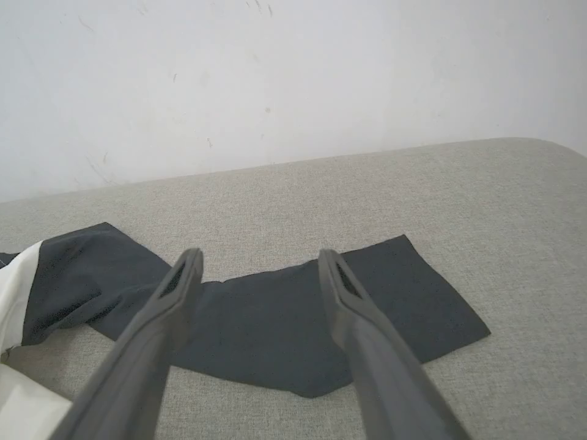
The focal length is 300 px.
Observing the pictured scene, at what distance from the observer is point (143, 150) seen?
592mm

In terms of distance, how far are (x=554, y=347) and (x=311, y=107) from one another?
1.582 ft

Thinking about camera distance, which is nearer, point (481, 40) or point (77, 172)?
point (481, 40)

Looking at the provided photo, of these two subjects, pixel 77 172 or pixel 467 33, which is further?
pixel 77 172

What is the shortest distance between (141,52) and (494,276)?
0.577 meters

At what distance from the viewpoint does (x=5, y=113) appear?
0.516 meters

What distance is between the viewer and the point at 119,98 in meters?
0.522

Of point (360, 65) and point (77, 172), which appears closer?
point (360, 65)

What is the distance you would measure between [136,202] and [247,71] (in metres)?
0.294

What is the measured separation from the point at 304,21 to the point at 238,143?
0.241 metres

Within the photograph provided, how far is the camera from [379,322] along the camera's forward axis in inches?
3.18

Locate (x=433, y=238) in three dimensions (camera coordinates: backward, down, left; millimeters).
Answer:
(-303, 18, -134)

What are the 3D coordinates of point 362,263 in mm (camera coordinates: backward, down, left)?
(-277, 39, -61)

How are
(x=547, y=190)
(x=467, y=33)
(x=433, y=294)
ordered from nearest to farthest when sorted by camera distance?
(x=433, y=294) < (x=547, y=190) < (x=467, y=33)

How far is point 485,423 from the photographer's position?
0.607 ft

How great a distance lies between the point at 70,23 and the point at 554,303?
2.310ft

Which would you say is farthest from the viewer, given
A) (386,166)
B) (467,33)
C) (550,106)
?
(550,106)

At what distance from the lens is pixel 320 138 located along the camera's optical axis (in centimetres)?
60.8

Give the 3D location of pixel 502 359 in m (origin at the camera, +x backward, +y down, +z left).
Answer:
(-0.212, 0.094, -0.141)

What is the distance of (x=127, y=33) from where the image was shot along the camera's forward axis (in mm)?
458

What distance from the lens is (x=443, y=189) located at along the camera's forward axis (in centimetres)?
37.0

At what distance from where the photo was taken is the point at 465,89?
0.569 metres

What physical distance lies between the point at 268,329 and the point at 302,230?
0.398ft
